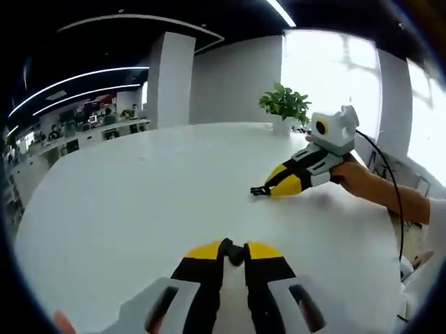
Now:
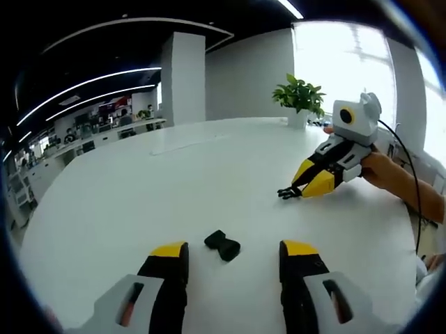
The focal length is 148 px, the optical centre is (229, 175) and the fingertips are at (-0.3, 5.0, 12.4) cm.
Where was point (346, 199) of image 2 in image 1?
[319, 202]
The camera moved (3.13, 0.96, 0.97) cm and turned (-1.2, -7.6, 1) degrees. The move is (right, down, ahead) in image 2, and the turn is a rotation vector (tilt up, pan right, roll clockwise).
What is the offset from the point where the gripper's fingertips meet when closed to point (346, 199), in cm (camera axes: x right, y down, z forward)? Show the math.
Match in image 1: (319, 202)
Lens distortion: too large to triangulate
Depth ≈ 18.4 cm
Right of the camera ≈ 19.2 cm
Down from the camera ≈ 3.8 cm
From the fingertips = (right, down, depth) − fingertips = (19.2, 3.8, 18.4) − (-0.3, 5.0, 12.4) = (19.5, -1.2, 6.0) cm
Is that point where the fingertips would close? no
